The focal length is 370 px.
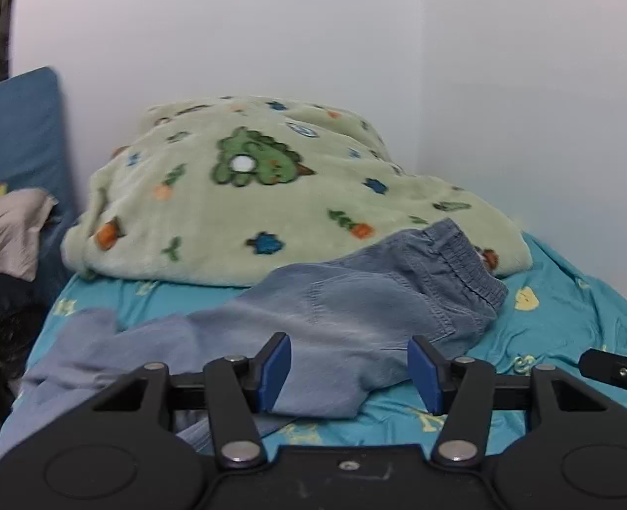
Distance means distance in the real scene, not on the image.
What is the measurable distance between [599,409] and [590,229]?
75.4cm

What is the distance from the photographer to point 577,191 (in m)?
0.63

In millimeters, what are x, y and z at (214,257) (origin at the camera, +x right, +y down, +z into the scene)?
(-160, 5, 580)

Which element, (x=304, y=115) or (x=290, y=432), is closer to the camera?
(x=290, y=432)

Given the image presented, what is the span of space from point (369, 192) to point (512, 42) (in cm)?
57.0

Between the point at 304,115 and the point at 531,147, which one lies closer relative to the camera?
the point at 531,147

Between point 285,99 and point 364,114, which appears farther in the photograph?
point 364,114

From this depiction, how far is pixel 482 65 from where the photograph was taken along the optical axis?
2.799ft

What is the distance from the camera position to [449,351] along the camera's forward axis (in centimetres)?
42.4

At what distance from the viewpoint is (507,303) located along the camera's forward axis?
514 mm

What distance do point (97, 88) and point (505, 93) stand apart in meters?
1.21

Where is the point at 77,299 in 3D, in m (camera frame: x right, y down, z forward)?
(-0.426, 0.078, 0.557)

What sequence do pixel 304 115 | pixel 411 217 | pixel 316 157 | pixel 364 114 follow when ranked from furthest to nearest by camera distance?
pixel 364 114, pixel 304 115, pixel 316 157, pixel 411 217

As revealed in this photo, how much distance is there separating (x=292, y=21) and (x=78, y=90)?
0.73m

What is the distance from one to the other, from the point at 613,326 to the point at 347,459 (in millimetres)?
549

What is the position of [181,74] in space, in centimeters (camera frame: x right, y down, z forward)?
(-42.7, -56.0, 100.0)

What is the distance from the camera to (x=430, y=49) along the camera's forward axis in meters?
1.08

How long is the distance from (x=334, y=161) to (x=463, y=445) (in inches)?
28.61

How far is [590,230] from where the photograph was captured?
609 mm

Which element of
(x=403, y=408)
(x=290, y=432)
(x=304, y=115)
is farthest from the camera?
(x=304, y=115)

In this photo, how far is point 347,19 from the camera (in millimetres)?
1040

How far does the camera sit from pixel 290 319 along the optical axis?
43.2 cm

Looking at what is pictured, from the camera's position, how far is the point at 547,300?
513 mm
